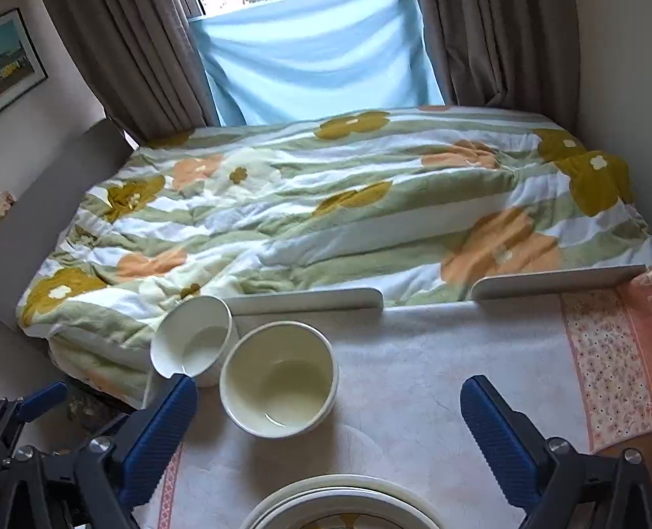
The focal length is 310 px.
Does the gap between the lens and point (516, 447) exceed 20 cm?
nope
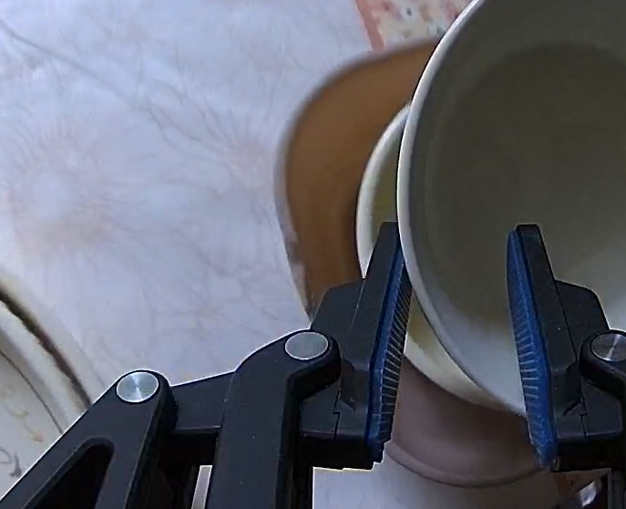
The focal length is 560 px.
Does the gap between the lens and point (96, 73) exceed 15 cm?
yep
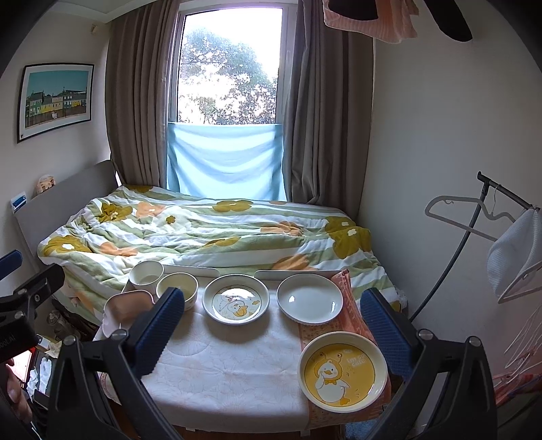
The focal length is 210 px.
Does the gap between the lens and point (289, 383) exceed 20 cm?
yep
